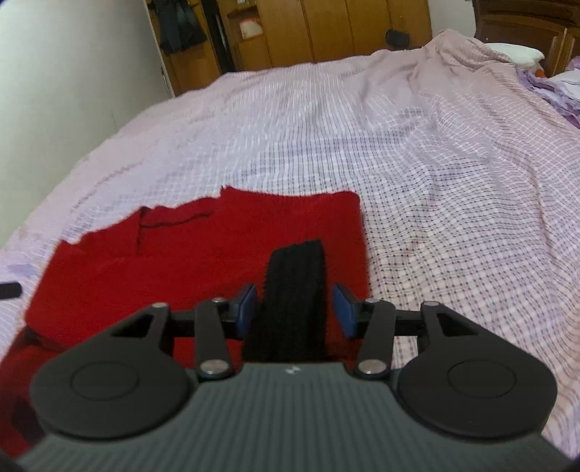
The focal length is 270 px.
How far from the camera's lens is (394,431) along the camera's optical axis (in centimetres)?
3.8

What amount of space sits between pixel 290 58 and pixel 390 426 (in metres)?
2.713

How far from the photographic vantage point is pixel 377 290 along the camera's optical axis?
0.178 m

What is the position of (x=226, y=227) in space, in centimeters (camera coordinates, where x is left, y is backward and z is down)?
(6.8, -26.9, -0.1)

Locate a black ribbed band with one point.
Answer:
(295, 275)

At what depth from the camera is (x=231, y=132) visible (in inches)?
19.90

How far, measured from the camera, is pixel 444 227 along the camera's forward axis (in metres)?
0.205

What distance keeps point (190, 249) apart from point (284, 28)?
8.440 feet

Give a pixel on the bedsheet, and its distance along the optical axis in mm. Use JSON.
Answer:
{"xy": [435, 163], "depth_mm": 275}

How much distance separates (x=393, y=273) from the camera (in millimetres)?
186

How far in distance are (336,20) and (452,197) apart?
2.481 metres

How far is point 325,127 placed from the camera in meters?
0.404

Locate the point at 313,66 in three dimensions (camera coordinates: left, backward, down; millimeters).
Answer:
(-83, -1007, -690)

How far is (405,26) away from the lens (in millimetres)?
1798

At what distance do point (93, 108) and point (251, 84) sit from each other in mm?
1998

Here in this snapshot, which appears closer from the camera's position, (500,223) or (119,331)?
(119,331)

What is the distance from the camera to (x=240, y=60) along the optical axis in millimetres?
2464

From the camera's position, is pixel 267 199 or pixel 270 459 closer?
pixel 270 459

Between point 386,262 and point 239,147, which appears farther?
point 239,147
